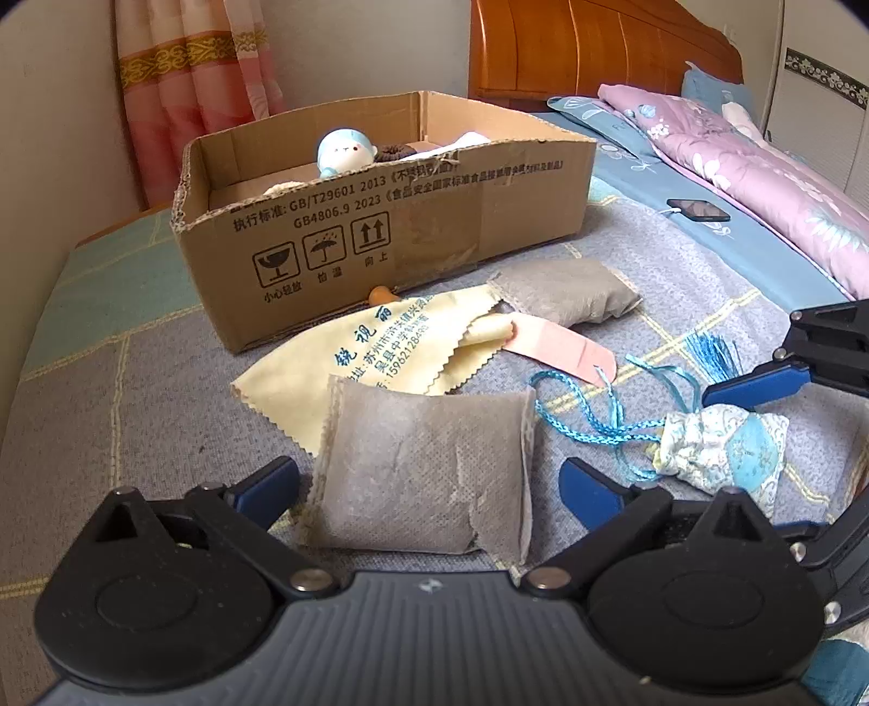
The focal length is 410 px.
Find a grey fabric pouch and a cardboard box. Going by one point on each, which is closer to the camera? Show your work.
Grey fabric pouch: at (408, 471), depth ≈ 12.7 cm
Cardboard box: at (272, 265), depth ≈ 16.9 cm
Comparison: 12.7 < 16.9
Answer: grey fabric pouch
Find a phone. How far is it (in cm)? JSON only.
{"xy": [704, 212], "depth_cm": 60.9}
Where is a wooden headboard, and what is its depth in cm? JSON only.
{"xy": [532, 50], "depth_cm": 91.4}
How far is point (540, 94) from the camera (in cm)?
101.6
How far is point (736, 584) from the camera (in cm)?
4.2
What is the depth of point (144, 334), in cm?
20.4
